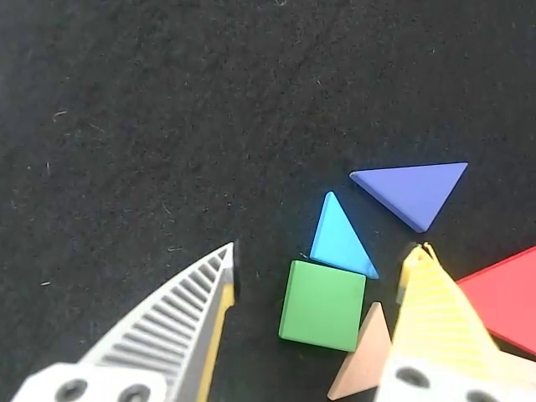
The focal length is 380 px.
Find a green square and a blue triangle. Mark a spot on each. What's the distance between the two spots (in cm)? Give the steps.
Green square: at (322, 304), depth: about 17.3 cm
Blue triangle: at (339, 239), depth: about 18.2 cm
Difference in the image plane: about 3.0 cm
Depth difference = 18.2 - 17.3 = 0.9 cm
Distance = sqrt(difference in the image plane^2 + depth difference^2) = sqrt(3.0^2 + 0.9^2) = 3.1 cm
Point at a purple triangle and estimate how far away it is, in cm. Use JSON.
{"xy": [412, 191], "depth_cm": 19.5}
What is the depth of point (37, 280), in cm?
16.3
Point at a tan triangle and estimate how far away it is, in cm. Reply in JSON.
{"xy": [362, 356], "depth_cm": 17.3}
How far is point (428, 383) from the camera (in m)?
0.07
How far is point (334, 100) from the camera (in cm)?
20.6
